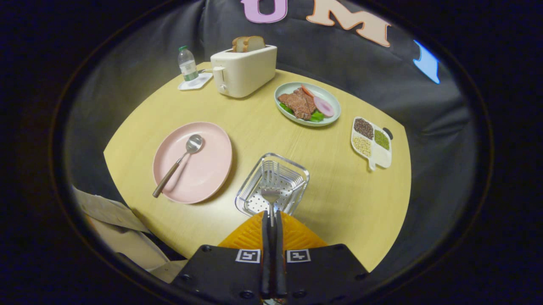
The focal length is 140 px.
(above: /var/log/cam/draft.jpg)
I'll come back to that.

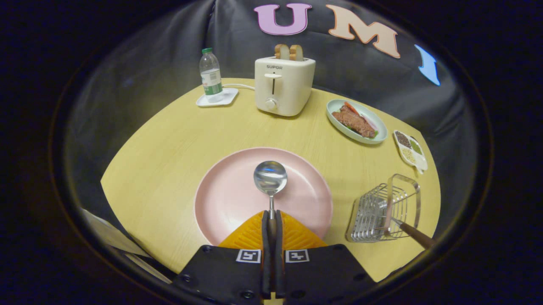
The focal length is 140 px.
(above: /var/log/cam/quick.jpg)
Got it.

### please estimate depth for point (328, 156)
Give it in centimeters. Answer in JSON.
{"answer_cm": 28.3}

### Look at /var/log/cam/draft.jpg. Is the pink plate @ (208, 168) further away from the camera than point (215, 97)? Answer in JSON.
{"answer": false}

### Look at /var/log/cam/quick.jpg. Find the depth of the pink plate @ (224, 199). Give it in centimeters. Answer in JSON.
{"answer_cm": 20.8}

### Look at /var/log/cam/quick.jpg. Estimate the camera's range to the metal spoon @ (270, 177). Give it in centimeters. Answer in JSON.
{"answer_cm": 18.1}

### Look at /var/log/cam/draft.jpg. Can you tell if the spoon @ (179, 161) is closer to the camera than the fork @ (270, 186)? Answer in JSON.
{"answer": false}

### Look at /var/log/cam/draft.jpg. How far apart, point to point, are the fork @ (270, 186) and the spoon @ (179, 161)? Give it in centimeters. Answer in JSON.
{"answer_cm": 23.0}

